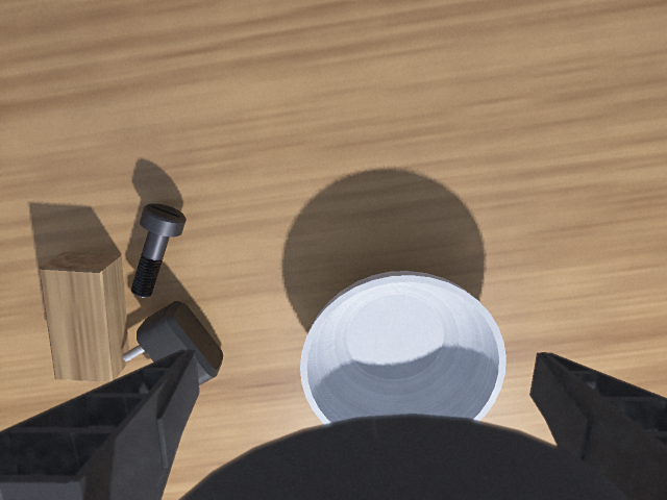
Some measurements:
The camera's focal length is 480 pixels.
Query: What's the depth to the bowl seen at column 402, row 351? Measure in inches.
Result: 9.7
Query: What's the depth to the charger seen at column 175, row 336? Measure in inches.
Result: 8.8
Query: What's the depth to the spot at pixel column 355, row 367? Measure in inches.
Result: 9.7
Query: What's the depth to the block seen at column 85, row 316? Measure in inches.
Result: 8.7
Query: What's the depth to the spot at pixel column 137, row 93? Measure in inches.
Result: 8.3
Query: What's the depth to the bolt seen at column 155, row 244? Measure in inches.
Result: 8.5
